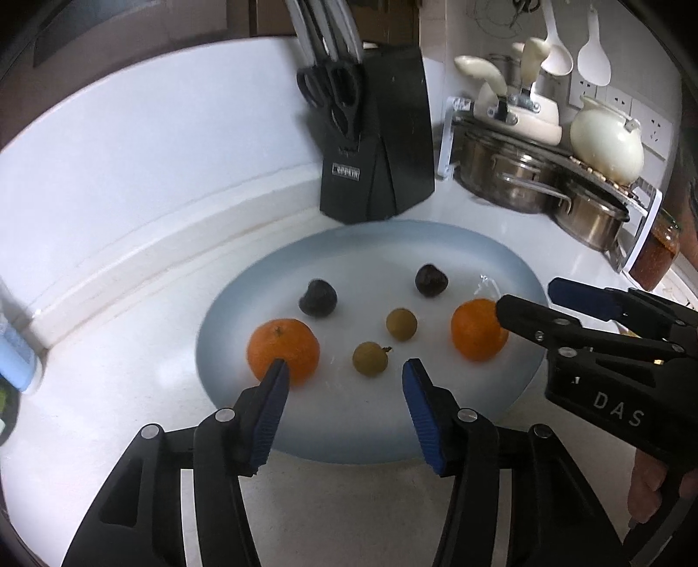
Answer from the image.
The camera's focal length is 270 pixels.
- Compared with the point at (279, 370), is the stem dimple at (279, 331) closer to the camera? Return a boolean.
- false
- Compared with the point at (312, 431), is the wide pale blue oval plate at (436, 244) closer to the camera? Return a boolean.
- false
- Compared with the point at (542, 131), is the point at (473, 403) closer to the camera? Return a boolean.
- true
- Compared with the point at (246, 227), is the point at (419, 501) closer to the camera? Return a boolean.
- true
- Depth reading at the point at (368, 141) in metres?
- roughly 0.250 metres
